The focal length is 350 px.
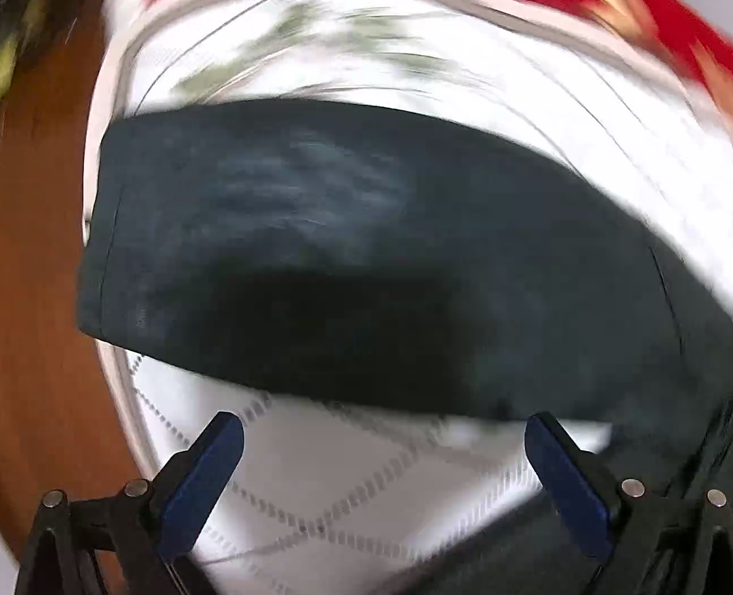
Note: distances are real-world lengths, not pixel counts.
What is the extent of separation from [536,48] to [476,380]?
172 mm

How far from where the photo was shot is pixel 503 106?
12.8 cm

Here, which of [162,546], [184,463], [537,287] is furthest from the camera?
[537,287]

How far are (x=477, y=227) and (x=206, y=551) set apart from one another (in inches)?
8.70

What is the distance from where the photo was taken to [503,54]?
0.126m

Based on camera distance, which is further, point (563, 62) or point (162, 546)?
point (563, 62)

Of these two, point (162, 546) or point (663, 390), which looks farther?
point (663, 390)

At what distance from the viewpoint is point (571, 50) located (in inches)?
5.11

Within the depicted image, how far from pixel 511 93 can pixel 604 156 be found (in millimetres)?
59

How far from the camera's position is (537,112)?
0.425ft

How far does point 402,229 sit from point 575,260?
0.254ft

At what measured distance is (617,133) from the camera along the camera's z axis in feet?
0.436

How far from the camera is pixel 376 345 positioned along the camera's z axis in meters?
0.130

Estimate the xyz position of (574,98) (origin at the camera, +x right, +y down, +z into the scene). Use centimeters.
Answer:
(10.6, -10.5, 13.1)

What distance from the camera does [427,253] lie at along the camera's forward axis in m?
0.127

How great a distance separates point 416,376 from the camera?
0.429ft

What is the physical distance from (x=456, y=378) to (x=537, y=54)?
168 mm

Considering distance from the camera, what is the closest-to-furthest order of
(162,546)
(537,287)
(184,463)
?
(162,546) → (184,463) → (537,287)

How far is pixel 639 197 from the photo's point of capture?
0.134m

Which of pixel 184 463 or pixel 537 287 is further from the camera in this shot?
pixel 537 287

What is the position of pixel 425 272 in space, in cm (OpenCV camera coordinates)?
(2.2, -0.9, 12.7)

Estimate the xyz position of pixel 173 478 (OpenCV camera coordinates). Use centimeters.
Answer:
(-5.1, 4.6, 6.9)

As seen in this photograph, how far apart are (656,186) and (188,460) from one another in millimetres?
251
